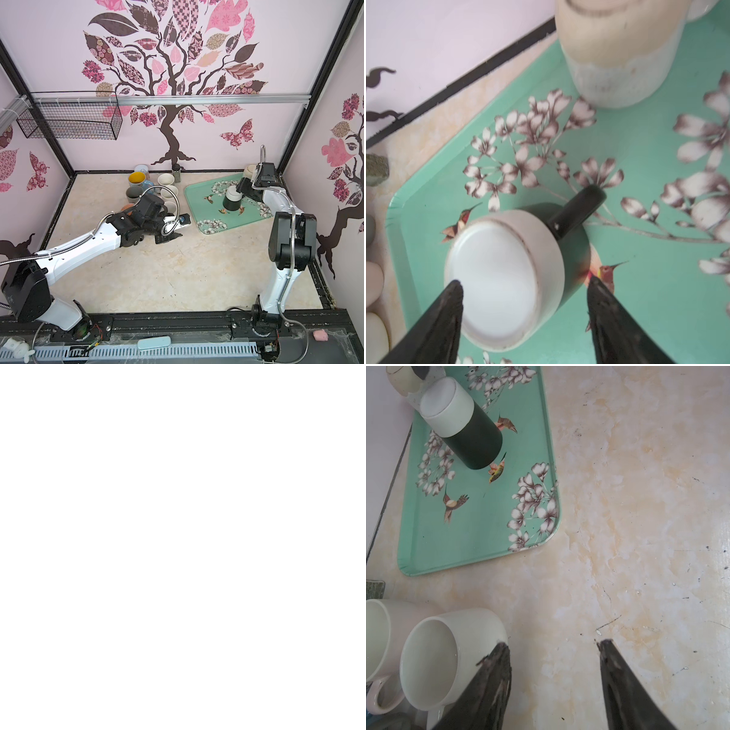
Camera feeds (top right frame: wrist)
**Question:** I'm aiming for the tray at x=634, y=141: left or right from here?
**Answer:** Hmm, right.

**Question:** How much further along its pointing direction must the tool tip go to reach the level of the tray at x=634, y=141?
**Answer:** Approximately 117 mm.

